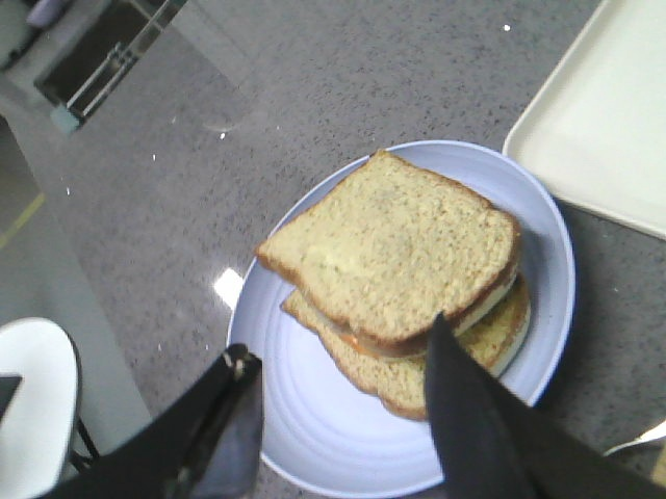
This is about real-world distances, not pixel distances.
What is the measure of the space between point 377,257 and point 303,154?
0.212 meters

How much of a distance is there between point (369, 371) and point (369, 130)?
0.720 ft

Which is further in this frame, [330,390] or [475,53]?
[475,53]

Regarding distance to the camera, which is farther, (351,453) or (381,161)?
(381,161)

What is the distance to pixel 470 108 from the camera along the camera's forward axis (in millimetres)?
376

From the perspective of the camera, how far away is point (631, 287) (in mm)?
252

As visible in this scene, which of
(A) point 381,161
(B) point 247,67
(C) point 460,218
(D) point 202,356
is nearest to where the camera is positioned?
(C) point 460,218

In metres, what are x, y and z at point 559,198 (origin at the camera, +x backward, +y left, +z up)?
(-0.286, -0.127, 0.022)

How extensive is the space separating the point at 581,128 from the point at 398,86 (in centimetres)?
16.8

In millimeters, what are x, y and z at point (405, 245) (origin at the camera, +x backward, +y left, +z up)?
(-273, -40, -4)

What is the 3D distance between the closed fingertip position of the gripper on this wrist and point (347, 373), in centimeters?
18.2

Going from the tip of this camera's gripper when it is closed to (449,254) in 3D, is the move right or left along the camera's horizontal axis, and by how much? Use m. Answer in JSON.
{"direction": "right", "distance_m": 0.057}

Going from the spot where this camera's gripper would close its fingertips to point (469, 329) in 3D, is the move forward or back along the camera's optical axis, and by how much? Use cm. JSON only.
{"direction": "forward", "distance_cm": 14.5}

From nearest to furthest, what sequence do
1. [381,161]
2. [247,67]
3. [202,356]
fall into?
1. [381,161]
2. [202,356]
3. [247,67]

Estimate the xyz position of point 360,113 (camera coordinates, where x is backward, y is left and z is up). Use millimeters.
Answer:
(-447, -27, 108)

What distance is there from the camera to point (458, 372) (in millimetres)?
94

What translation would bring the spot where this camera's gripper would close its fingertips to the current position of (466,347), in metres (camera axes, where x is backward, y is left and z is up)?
(-0.142, -0.066, -0.024)

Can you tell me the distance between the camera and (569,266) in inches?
9.45

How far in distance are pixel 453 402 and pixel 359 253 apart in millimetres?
198

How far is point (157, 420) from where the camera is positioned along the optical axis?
0.081m

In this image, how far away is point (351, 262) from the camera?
0.281 metres

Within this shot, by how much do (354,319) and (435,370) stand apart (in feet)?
0.519

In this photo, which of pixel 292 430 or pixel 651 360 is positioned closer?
pixel 651 360

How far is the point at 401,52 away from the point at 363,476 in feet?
1.147

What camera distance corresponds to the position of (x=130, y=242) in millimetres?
553

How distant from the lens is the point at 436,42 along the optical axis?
1.432 ft

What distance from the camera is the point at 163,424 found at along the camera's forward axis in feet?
0.261
